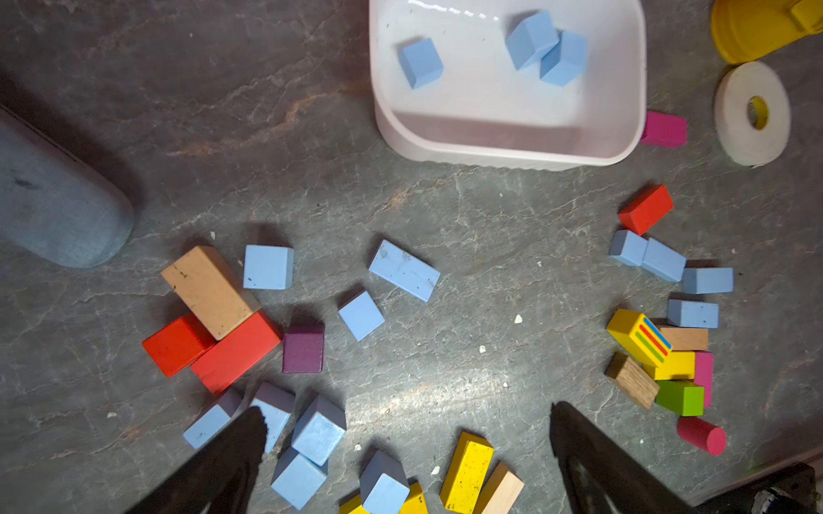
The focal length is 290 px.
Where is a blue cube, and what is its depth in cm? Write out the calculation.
Position in the image: (564, 61)
Edge pixels: (547, 53), (585, 67)
Apparent size = √((585 − 547)² + (67 − 53)²) = 40 px
True size ≈ 3.8 cm
Depth = focal length × true size / apparent size = 290 × 3.8 / 40 = 27.6 cm
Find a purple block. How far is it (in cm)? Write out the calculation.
Position in the image: (304, 339)
Edge pixels: (283, 348), (323, 348)
Apparent size = 323 − 283 = 40 px
True size ≈ 2.9 cm
Depth = focal length × true size / apparent size = 290 × 2.9 / 40 = 21.0 cm
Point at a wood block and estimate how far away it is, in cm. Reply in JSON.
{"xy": [201, 277], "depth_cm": 20.5}
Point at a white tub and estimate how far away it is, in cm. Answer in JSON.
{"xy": [490, 116], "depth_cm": 29.0}
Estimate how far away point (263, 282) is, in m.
0.214
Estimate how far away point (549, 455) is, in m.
0.307
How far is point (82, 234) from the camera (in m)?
0.189
